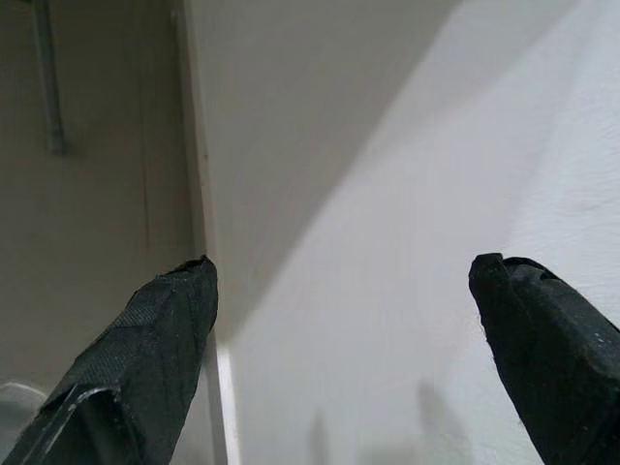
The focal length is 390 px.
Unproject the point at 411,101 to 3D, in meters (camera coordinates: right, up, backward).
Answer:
(0.065, 0.081, -0.250)

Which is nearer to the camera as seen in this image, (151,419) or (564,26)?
(151,419)

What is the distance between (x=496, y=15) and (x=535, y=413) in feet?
0.63

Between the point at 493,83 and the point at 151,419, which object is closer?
the point at 151,419

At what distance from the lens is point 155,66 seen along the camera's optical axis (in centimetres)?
82.3

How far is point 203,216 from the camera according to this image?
0.65 metres

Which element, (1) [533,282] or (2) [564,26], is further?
(2) [564,26]

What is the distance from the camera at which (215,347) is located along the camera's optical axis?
2.038 ft

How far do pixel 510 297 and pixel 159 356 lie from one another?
7.0 centimetres

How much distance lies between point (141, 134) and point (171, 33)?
0.827 ft

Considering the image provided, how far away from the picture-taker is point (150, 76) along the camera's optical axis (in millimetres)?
810

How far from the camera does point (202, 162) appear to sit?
0.66 metres

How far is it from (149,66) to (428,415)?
83.1cm

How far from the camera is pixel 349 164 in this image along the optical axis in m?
0.31

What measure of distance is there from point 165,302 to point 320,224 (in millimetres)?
286

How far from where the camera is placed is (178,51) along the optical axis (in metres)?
0.80

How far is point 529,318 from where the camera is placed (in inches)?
3.00

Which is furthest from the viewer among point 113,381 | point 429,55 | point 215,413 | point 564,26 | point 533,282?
point 215,413

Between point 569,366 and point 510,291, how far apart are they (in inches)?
0.77

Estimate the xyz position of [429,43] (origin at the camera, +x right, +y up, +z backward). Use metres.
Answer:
(0.073, 0.111, -0.236)

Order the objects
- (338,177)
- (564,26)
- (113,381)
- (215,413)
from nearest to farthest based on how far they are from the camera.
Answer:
(113,381), (564,26), (338,177), (215,413)

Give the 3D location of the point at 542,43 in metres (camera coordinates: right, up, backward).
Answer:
(0.105, 0.083, -0.175)

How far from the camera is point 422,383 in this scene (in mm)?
247
